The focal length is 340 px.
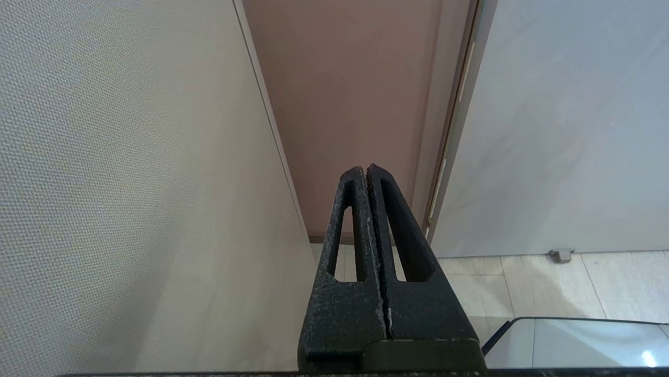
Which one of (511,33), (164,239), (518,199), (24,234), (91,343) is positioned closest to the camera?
(24,234)

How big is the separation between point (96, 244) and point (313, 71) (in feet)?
1.405

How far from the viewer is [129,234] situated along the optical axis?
0.654 ft

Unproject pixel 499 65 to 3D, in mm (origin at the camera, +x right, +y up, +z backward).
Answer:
(216, 166, -439)

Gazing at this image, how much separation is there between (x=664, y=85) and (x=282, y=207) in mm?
554

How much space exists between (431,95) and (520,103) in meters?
0.128

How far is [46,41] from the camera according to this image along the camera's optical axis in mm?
150

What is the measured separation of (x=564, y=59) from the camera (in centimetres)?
42.6

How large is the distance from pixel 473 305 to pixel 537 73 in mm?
507

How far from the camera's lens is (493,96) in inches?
18.72

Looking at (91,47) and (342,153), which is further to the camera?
(342,153)

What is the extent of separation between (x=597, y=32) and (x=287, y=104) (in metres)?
0.440

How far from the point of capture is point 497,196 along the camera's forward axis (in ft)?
2.120

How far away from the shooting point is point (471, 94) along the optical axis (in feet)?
1.564

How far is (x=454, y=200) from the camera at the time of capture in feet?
2.174

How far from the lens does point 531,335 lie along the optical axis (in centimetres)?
57.0

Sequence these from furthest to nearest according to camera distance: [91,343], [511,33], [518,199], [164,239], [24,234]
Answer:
1. [518,199]
2. [511,33]
3. [164,239]
4. [91,343]
5. [24,234]

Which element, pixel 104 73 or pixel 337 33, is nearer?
pixel 104 73

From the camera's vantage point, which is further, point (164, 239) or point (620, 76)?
point (620, 76)

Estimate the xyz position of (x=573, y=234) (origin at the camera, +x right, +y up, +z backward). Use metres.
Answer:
(0.524, -0.091, -0.734)

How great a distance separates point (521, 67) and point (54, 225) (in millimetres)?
502

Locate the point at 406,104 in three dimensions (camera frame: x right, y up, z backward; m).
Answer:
(0.121, 0.147, -0.566)

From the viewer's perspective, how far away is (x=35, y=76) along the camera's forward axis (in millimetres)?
145
